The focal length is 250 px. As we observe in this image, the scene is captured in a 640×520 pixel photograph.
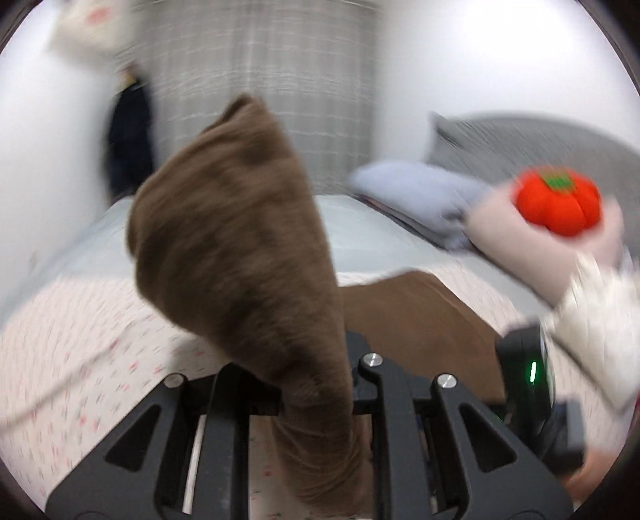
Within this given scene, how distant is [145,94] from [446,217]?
2464 mm

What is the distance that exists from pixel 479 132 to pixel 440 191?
2.367 ft

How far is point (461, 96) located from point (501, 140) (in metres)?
0.484

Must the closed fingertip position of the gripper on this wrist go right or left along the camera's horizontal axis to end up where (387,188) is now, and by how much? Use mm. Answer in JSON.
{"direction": "right", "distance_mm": 351}

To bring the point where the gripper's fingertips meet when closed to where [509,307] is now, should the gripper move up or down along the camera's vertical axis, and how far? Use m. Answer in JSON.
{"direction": "down", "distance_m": 0.100}

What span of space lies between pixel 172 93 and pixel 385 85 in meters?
1.988

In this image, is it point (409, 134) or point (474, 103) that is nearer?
point (474, 103)

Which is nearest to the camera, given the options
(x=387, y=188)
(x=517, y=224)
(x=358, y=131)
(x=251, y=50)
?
(x=517, y=224)

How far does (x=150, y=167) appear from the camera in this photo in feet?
5.499

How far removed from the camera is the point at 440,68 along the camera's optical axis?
1248 mm

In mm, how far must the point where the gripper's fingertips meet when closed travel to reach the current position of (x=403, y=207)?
902

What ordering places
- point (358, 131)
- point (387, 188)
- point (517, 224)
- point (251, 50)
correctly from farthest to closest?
point (358, 131), point (251, 50), point (387, 188), point (517, 224)

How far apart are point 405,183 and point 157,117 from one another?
6.775 ft

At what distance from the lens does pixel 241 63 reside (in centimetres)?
159.8

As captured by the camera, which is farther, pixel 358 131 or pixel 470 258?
pixel 358 131

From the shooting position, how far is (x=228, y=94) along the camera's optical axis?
5.573 feet

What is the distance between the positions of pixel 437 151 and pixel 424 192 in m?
0.781

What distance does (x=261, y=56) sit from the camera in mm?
1616

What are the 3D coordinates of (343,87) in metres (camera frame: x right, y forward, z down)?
(0.308, 1.960, -1.611)

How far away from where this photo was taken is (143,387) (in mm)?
275

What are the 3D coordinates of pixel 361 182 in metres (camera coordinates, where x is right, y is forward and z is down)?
(0.270, 1.251, -0.388)

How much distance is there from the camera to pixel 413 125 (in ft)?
5.652

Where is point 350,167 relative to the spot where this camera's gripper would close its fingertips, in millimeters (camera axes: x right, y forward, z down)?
(390, 2193, -904)

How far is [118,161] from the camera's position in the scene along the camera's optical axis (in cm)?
141.8

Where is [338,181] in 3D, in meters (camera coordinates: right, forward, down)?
(0.269, 2.346, -0.732)

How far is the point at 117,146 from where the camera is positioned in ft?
4.457

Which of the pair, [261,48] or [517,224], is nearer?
[517,224]
